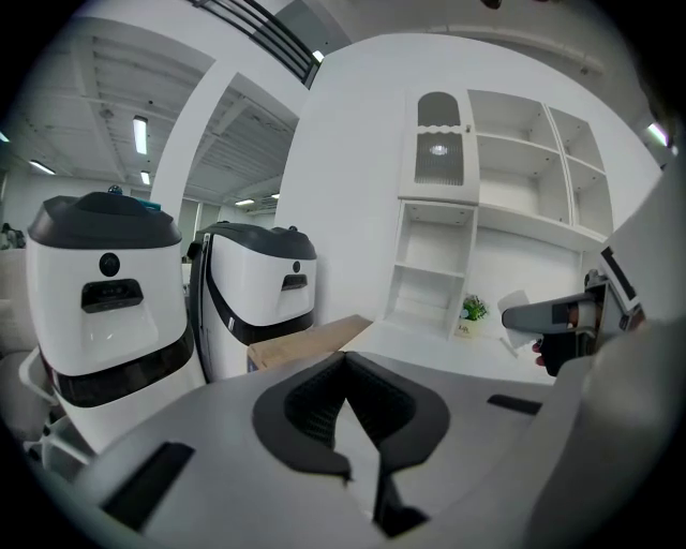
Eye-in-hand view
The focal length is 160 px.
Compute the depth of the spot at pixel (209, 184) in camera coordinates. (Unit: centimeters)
Its depth is about 331.7 cm.
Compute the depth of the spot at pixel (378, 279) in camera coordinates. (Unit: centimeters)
Its depth is about 86.6 cm.
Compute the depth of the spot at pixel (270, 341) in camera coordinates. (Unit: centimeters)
Its depth is about 48.9 cm.
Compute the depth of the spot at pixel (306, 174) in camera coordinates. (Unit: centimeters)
Its depth is about 114.7 cm.
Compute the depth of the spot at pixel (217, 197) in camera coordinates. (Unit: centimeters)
Its depth is about 414.8 cm.
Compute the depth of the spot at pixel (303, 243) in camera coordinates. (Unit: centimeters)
Its depth is about 74.6 cm.
